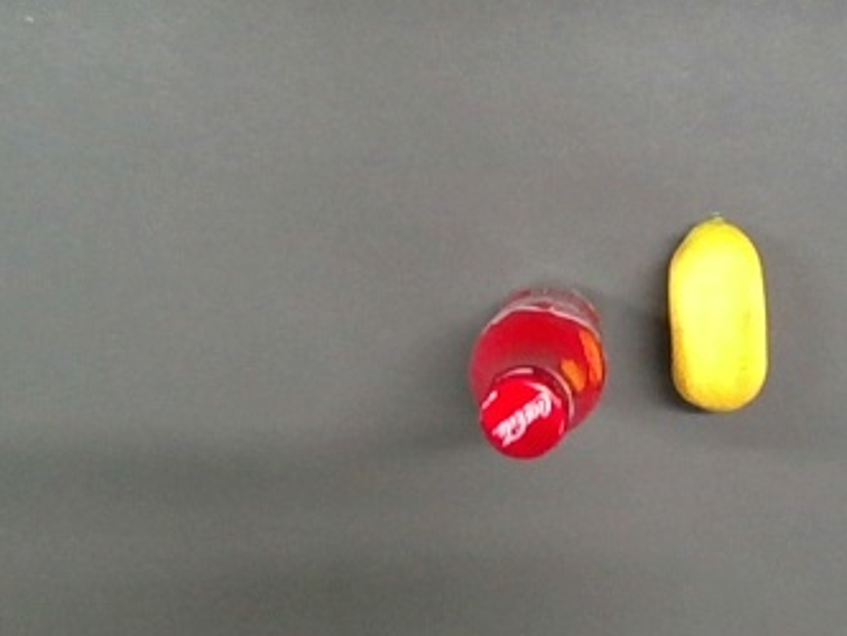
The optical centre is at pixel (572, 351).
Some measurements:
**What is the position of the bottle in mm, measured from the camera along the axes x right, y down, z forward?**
-10, 7, 317

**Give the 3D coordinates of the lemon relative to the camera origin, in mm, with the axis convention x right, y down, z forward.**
63, -13, 438

